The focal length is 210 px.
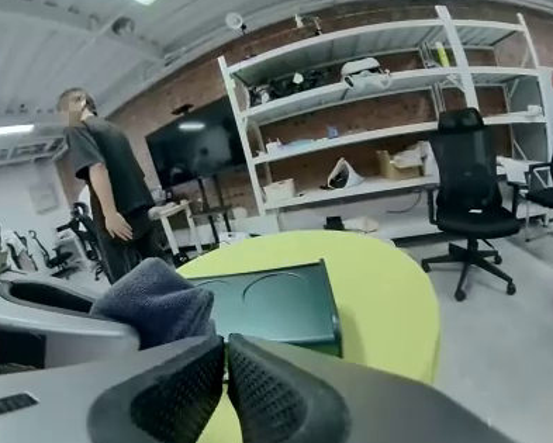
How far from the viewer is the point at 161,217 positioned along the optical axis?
7.048 feet

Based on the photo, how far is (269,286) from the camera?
0.29 meters

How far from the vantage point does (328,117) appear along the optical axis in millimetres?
2308

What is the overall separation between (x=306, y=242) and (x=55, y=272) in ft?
17.61

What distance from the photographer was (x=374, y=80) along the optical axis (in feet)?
5.00

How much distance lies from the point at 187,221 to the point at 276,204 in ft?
5.31

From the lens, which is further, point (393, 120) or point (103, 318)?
point (393, 120)

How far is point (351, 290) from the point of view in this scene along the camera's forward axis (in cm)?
37.0

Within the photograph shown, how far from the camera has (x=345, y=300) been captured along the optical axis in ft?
1.13

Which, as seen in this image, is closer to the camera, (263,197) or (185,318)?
(185,318)

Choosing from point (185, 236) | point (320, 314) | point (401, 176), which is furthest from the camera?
point (185, 236)

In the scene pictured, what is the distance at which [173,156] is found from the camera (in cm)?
224.6

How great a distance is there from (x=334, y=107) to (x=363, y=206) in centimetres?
115.6

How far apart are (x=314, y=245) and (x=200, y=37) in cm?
322.3

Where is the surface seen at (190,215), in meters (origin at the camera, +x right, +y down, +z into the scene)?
(-1.087, -0.079, 2.554)

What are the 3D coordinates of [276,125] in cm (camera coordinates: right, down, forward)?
(2.9, -112.1, 241.5)

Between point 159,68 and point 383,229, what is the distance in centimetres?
338.9

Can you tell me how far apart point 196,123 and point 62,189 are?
412.6 cm

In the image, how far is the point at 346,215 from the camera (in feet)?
8.43

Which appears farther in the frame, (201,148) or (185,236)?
(185,236)

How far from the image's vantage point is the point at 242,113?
1783 mm

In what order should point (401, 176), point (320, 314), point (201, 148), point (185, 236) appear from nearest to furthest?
point (320, 314), point (401, 176), point (201, 148), point (185, 236)

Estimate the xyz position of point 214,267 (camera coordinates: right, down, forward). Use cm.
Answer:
(-16.7, 12.8, 55.3)
